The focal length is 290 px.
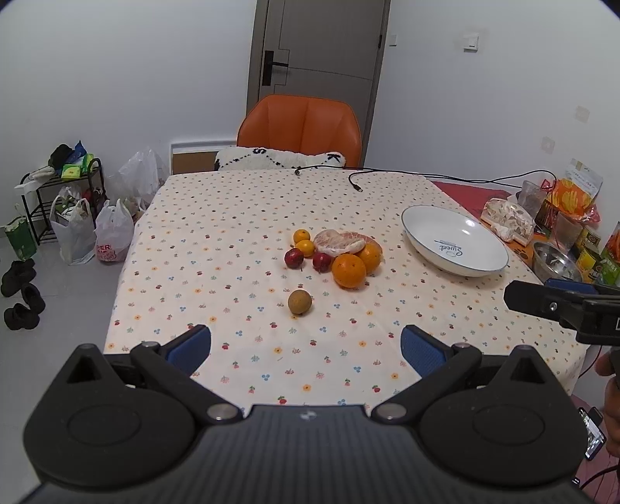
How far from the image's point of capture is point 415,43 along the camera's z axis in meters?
1.267

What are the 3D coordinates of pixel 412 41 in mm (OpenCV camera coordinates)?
(629, -1313, 1290)

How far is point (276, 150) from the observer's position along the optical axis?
40.17 inches

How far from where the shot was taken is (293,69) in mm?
1546

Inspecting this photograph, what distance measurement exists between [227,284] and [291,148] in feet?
2.913

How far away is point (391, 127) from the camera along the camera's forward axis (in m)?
1.684

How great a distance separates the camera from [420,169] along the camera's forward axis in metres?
1.492

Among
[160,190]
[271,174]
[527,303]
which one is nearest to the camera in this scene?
[527,303]

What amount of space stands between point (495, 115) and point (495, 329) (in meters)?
1.078

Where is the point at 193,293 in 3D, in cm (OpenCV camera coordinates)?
(-13.6, 4.1, 32.5)

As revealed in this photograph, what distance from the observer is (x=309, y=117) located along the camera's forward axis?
1.055 meters

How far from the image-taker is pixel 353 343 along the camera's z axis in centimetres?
29.5

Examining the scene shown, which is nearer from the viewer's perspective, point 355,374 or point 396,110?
point 355,374

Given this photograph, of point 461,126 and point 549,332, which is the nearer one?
point 549,332

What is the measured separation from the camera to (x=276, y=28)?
4.408 ft

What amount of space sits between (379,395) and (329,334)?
0.086 metres

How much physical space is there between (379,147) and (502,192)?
1.123 meters

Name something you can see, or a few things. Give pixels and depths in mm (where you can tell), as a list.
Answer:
- floral tablecloth (233,233): 436 mm
- orange chair (300,127): 1070 mm
- glass (532,196)
- brownish round fruit (299,301): 312 mm
- rack (52,184)
- empty white plate (426,217): 518 mm
